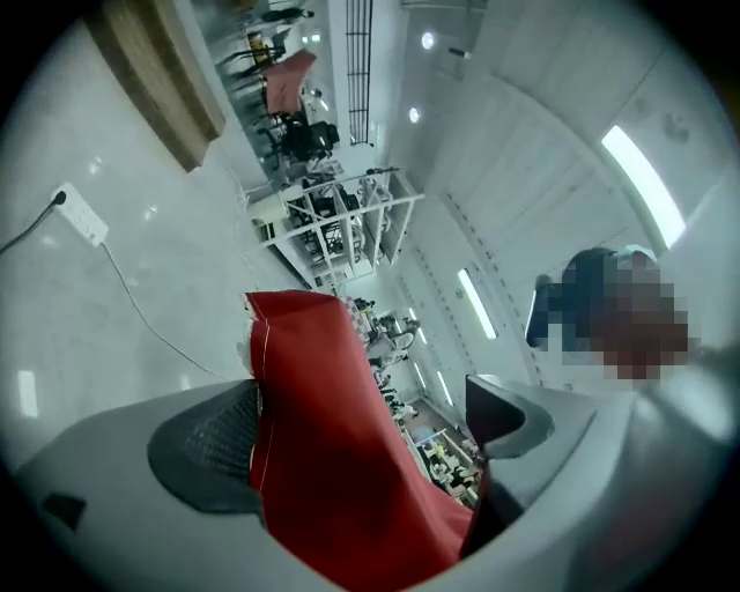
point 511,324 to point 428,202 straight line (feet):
8.2
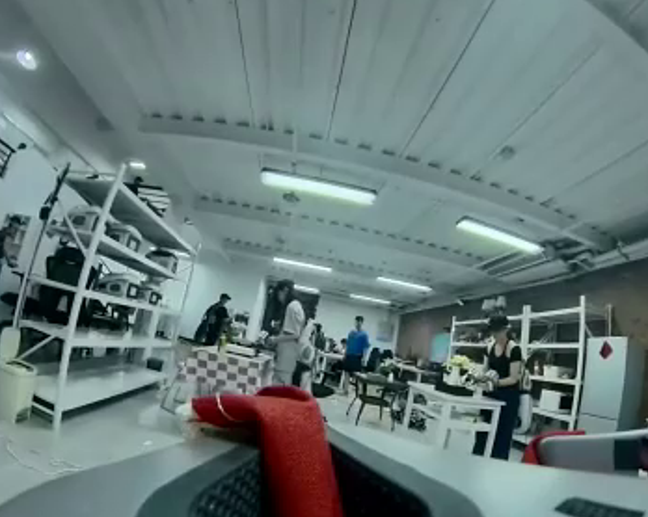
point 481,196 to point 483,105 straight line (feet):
3.5
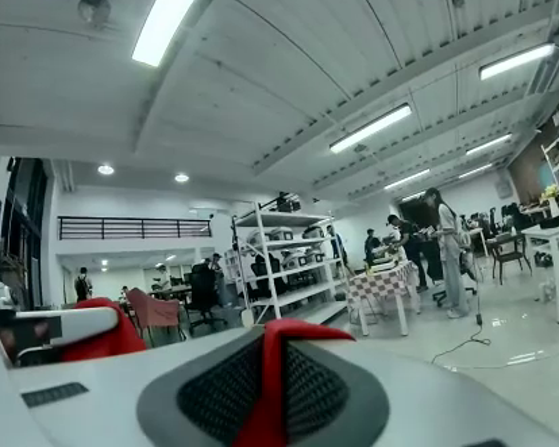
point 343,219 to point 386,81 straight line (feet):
13.6
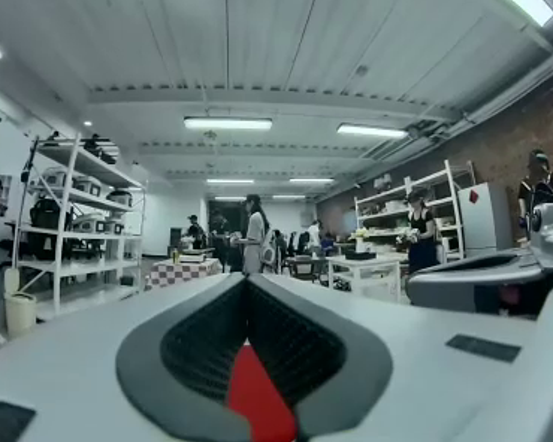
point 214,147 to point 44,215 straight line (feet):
10.5
